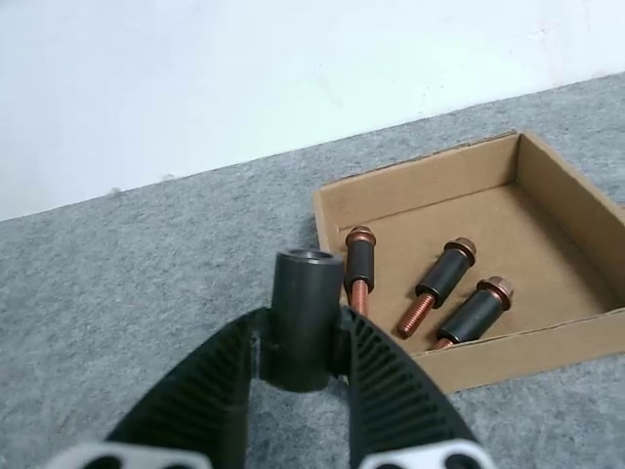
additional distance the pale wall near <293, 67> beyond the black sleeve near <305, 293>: 286 millimeters.
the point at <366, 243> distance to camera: 289 millimeters.
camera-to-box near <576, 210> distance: 254 millimeters.
